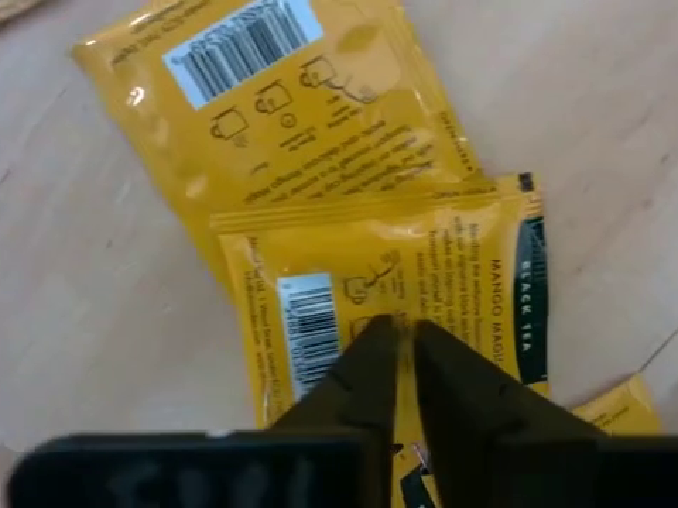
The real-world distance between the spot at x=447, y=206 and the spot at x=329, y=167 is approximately 0.03 meters.
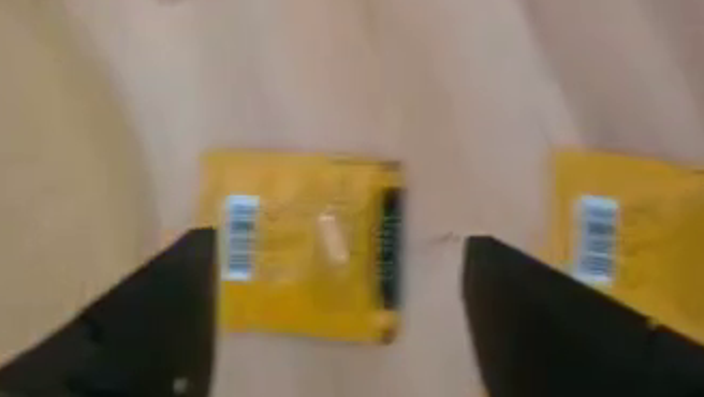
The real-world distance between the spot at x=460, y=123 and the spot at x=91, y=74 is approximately 0.14 meters.
